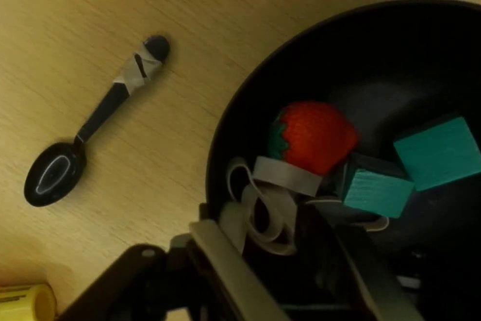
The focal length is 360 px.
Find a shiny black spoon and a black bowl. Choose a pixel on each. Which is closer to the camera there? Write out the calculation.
Shiny black spoon: pixel (58, 165), depth: about 26.1 cm
Black bowl: pixel (399, 61), depth: about 19.4 cm
Comparison: 19.4 < 26.1
Closer to the camera: black bowl
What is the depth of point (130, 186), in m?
0.271
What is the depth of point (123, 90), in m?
0.233
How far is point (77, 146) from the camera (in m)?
0.259
